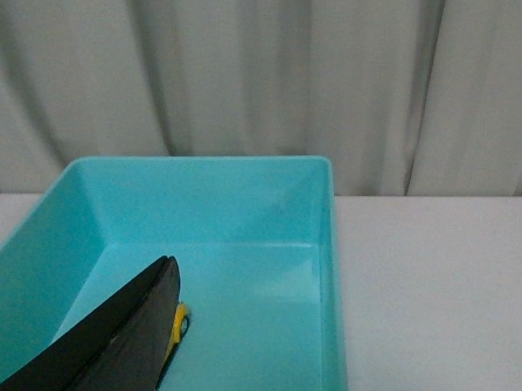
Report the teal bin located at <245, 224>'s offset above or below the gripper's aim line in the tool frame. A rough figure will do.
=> The TCP, moving up or down in the tool frame to center on the teal bin located at <245, 224>, needs to go 21 centimetres down.
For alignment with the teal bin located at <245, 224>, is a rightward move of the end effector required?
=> nope
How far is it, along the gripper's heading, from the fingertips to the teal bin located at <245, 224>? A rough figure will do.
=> Moving straight along its axis, the tool tip reaches the level of the teal bin located at <245, 224> after 29 centimetres.
